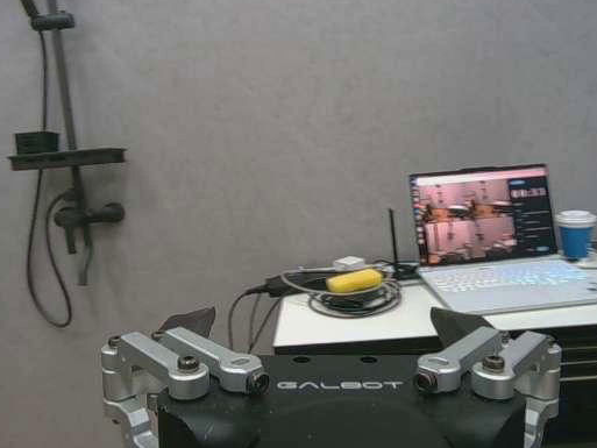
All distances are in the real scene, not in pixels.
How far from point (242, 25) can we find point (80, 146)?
1.873ft

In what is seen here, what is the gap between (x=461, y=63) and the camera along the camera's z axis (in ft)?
4.004

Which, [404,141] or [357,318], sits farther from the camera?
[404,141]

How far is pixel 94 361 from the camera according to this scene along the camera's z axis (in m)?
1.348

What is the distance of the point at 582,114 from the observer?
1232 millimetres

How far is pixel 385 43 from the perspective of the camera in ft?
3.994

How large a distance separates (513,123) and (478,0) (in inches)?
13.56

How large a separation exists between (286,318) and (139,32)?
88.2 cm

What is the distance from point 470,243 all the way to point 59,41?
46.51 inches

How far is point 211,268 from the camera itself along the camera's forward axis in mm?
1341

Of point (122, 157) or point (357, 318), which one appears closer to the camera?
point (357, 318)

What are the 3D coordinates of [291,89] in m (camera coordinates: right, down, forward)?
(-0.019, -0.373, 1.247)

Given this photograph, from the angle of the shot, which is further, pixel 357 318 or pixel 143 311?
pixel 143 311

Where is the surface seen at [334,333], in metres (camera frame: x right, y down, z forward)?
(0.067, 0.202, 0.851)

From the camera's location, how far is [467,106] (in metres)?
1.239

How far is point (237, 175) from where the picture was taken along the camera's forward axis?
129.2cm

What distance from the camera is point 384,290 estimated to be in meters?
1.011

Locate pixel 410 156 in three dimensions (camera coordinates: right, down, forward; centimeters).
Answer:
(31.3, -19.0, 126.8)

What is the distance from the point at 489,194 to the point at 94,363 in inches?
46.97

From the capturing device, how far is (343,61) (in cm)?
122.9

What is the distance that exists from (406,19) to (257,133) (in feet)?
1.663
